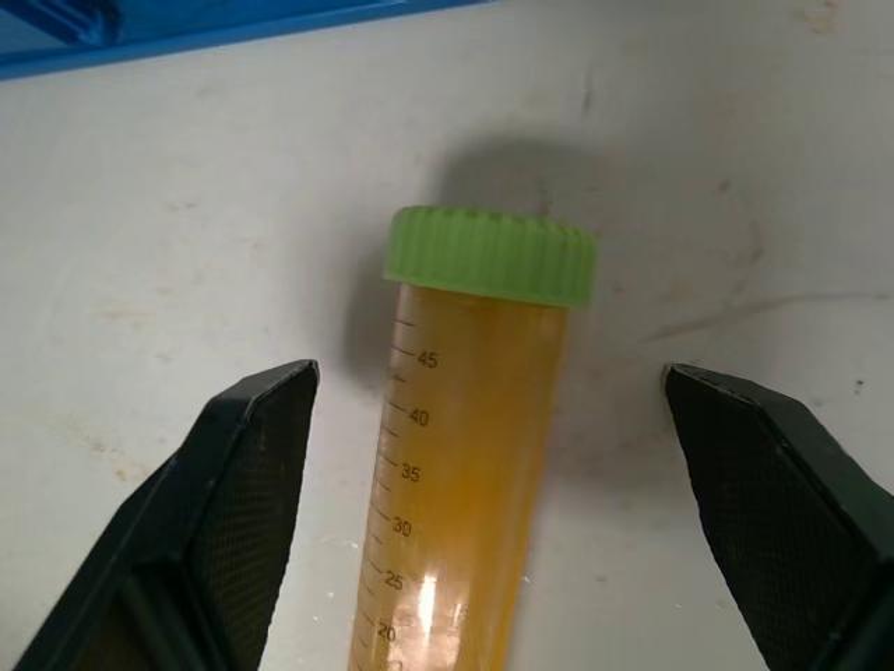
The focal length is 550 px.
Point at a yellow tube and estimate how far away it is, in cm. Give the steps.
Position in the image: (468, 463)
Opposite edges: (378, 436), (543, 453)
Size in pixels = √((543 - 378)² + (453 - 436)²) = 166 px
True size ≈ 2.8 cm
Depth = focal length × true size / size in pixels = 550 × 2.8 / 166 = 9.3 cm
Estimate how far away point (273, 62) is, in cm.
11.0
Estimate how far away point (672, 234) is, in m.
0.100
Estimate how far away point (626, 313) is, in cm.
10.1
